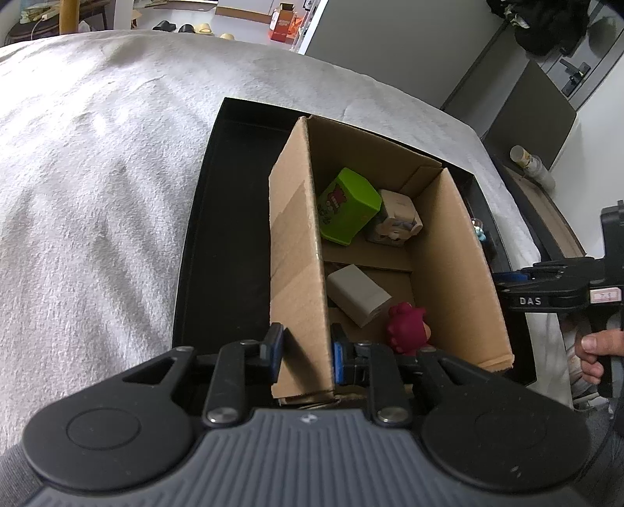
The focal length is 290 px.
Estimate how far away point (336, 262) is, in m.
0.261
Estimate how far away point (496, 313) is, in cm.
18.7
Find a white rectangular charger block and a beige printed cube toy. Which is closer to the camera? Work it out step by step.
White rectangular charger block: at (359, 294), depth ~ 22.5 cm
Beige printed cube toy: at (397, 218), depth ~ 26.4 cm
Compare the depths: 22.5 < 26.4
Closer: white rectangular charger block
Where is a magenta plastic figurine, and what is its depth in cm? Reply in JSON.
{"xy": [405, 325], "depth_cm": 21.6}
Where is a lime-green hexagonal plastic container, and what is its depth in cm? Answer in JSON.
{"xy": [348, 206], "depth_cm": 23.5}
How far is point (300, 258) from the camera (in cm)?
16.8
